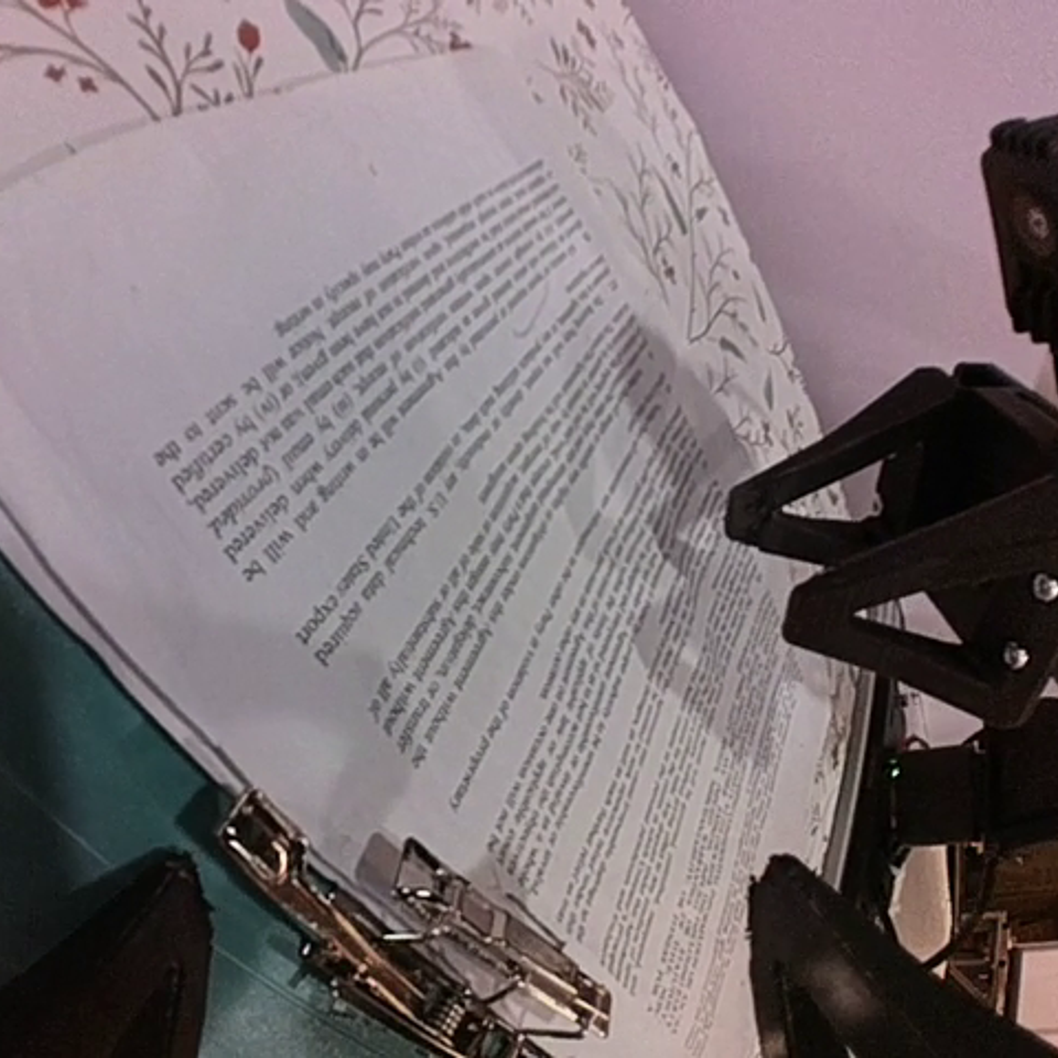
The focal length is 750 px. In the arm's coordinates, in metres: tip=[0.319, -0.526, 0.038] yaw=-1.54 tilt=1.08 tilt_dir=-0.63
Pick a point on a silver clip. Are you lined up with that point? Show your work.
Silver clip: pixel (461, 959)
Going straight down, the gripper lands at: (362, 885)
Offset right in the picture ≈ 0.023 m
Offset up in the picture ≈ -0.016 m
Picture right, in the arm's axes = (cos(yaw), sin(yaw)) = (cos(-1.54), sin(-1.54)) = (0.031, -1.000)
Picture up, in the arm's axes = (-sin(yaw), cos(yaw)) = (1.000, 0.031)
Move = offset right · picture right + offset up · picture up = 0.023 · (0.031, -1.000) + (-0.016) · (1.000, 0.031) = (-0.015, -0.023) m
Goal = tip + move = (0.319, -0.526) + (-0.015, -0.023) = (0.304, -0.549) m
Distance to move = √((-0.015)² + (-0.023)²) = 0.027 m
Lined up (within 0.02 m)? 0.027 ≥ 0.02, so no
